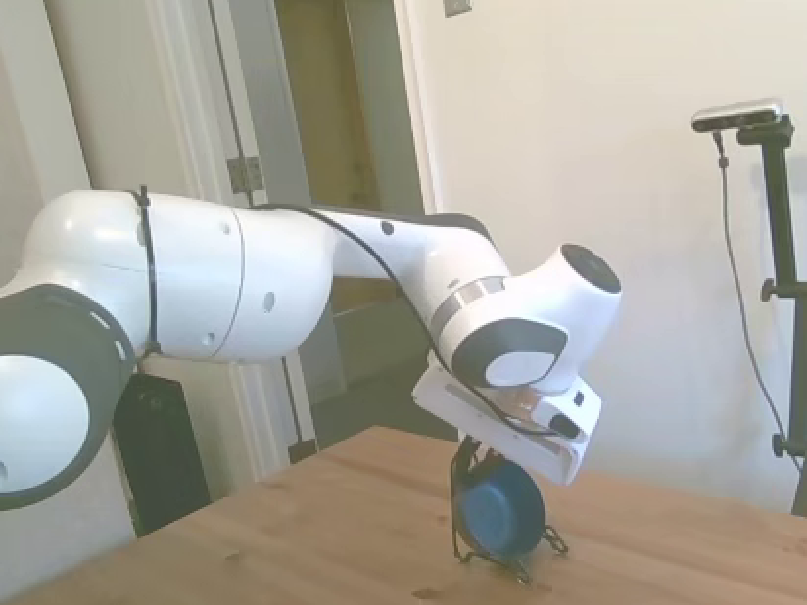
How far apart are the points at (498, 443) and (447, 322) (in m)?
0.215
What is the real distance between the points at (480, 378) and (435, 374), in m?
0.156
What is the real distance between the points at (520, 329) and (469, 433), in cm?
23.1
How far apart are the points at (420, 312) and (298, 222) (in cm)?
18.5
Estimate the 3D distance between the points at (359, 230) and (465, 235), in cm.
11.1
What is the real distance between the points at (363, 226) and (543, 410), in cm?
25.8
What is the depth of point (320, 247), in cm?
54.4
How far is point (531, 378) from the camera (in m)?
0.699
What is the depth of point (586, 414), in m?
0.792
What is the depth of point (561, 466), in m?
0.823
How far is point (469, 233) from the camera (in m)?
0.724
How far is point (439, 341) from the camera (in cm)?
68.1
